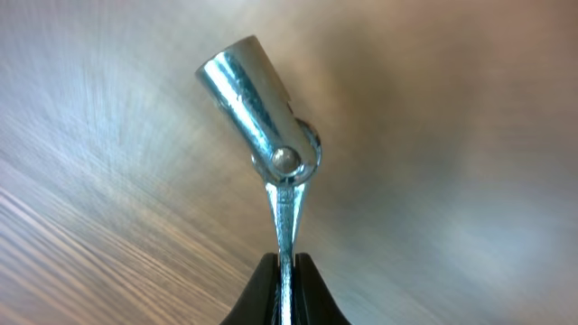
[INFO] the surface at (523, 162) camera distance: 11.0 cm
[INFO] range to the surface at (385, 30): 9.5 cm
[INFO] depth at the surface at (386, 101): 10.4 cm
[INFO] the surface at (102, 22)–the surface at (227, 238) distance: 9.4 cm
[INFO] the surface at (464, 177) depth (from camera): 11.3 cm
